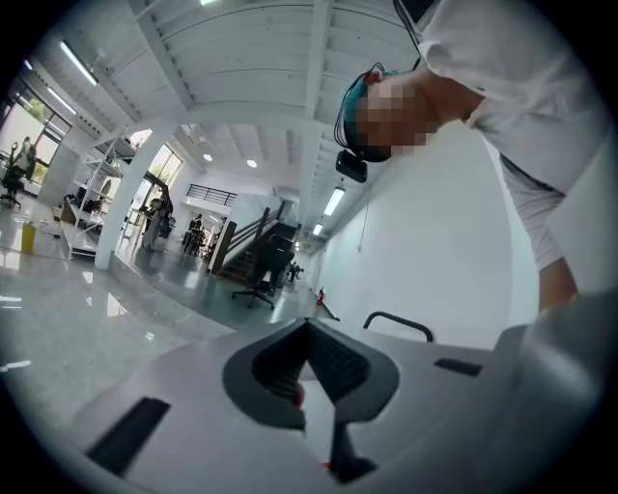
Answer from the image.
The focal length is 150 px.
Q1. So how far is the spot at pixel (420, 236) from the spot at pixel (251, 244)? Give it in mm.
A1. about 4282mm

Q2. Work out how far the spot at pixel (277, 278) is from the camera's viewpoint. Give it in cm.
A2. about 205.7cm

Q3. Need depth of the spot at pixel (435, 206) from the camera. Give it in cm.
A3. about 88.0cm

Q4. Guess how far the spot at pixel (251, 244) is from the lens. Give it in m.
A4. about 4.342m

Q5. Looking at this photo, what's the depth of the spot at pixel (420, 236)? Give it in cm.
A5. about 99.9cm

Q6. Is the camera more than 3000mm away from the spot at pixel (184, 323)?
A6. no

